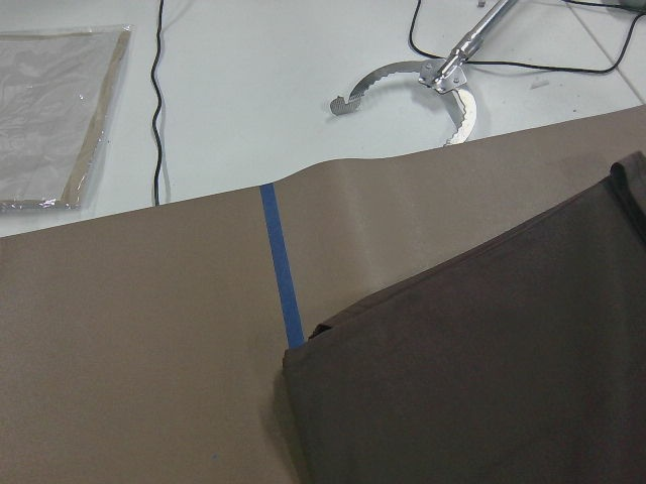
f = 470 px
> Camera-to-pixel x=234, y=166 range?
About 489 mm.
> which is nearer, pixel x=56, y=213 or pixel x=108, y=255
Pixel x=108, y=255.
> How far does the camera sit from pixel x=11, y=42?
About 601 mm.
